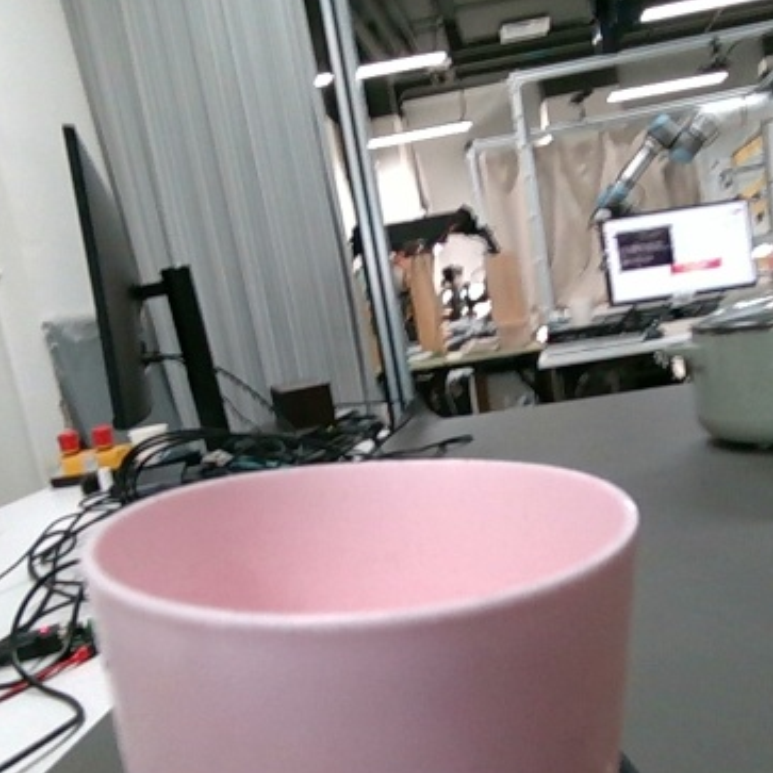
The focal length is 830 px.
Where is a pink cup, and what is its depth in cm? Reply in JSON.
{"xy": [367, 688], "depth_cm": 8.3}
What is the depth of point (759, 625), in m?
0.49
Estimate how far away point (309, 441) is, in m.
1.23
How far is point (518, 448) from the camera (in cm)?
116.2
